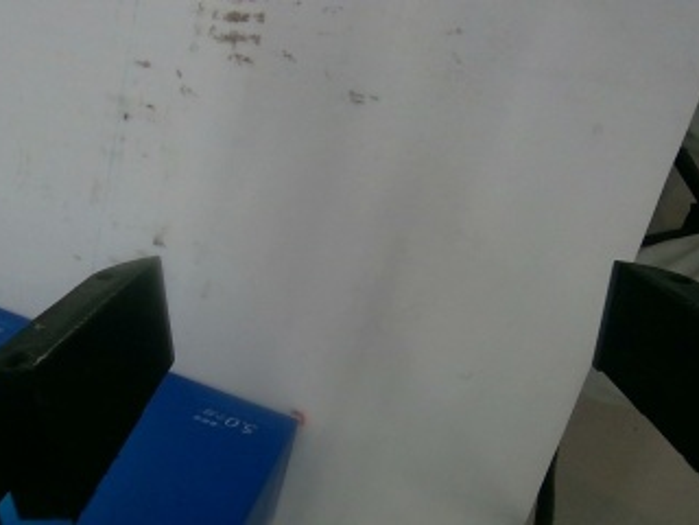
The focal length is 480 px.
[request] How far away does the surface at (389, 302) sit from the point where this was shot, in millimeters? Answer in JSON.
[reply] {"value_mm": 268}
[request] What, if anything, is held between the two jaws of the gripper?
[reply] Nothing is held
[request] Find the depth of the box @ (188, 464). [millimeters] Answer in JSON.
[reply] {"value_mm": 221}
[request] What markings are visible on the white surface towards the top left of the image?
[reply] The white surface bears scattered dark brownish smudges and specks.
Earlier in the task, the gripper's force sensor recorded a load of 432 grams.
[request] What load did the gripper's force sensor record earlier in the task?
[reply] 432 grams
[request] Depth of the surface at (99, 425) from the viewer, in millimeters? Answer in JSON.
[reply] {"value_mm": 73}
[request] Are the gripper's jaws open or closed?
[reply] The gripper's jaws are wide open.
[request] Say whether the surface at (387, 440) is located less than 400 mm from the camera that shot this. Answer in JSON.
[reply] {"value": true}
